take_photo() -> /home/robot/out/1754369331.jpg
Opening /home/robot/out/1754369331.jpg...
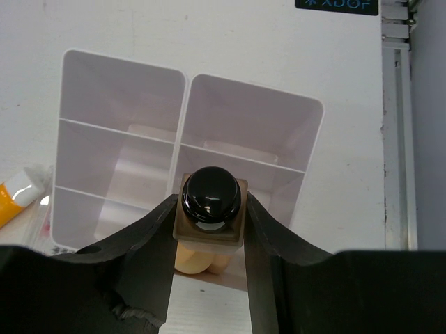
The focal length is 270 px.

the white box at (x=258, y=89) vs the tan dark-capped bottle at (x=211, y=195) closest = the tan dark-capped bottle
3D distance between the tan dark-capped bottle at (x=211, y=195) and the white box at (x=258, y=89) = 10.8 centimetres
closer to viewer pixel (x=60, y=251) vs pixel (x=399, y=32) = pixel (x=60, y=251)
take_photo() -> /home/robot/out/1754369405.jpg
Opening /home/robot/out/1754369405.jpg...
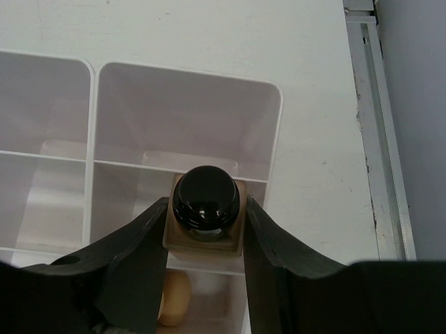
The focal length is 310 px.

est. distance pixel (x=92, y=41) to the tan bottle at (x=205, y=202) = 27.7 centimetres
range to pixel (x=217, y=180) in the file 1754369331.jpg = 11.3 centimetres
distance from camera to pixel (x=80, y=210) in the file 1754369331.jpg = 25.7 centimetres
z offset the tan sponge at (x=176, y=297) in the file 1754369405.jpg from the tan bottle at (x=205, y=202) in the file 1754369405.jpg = 10.3 centimetres
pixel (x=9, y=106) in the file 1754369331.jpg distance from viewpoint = 33.3 centimetres
